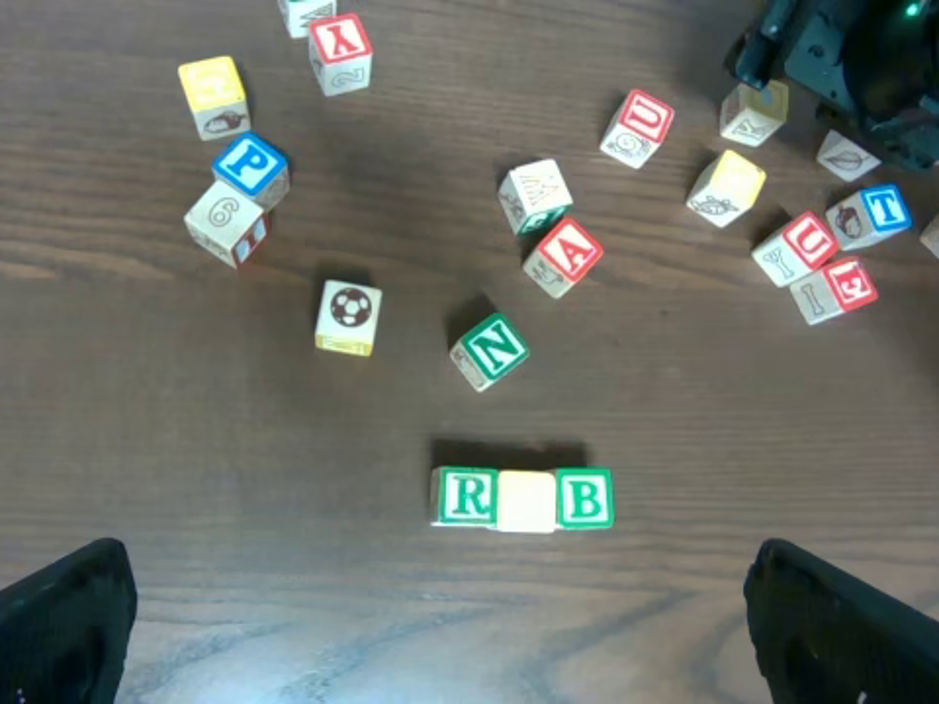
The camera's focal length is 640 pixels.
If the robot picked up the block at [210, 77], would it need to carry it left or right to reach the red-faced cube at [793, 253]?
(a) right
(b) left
(a)
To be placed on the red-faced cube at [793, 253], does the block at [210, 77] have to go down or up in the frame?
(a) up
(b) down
(b)
